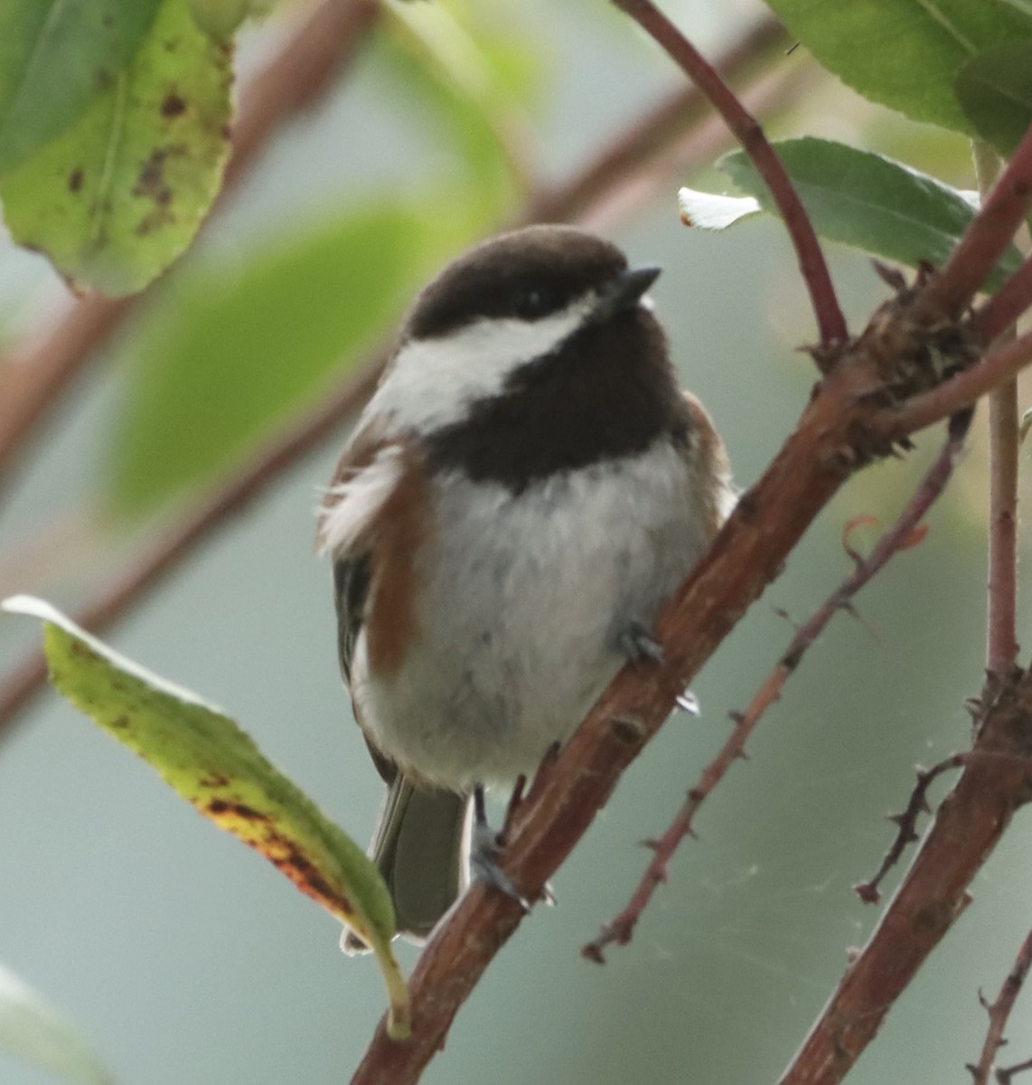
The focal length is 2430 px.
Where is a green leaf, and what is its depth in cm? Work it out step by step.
Pixel: (259, 343)
Endpoints: (107, 483), (432, 202)
Size in pixels = √((432 - 107)² + (483 - 202)²) = 430 px
Real size ≈ 6.6 cm
Distance = focal length · real size / size in pixels = 2430 · 6.6 / 430 = 37.3 cm
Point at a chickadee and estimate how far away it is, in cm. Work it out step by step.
Pixel: (509, 535)
Endpoints: (400, 931), (590, 237)
Size in pixels = √((590 - 400)² + (931 - 237)²) = 720 px
Real size ≈ 10.4 cm
Distance = focal length · real size / size in pixels = 2430 · 10.4 / 720 = 35.1 cm
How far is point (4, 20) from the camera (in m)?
0.252
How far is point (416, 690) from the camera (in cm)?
36.0
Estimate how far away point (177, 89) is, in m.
0.267
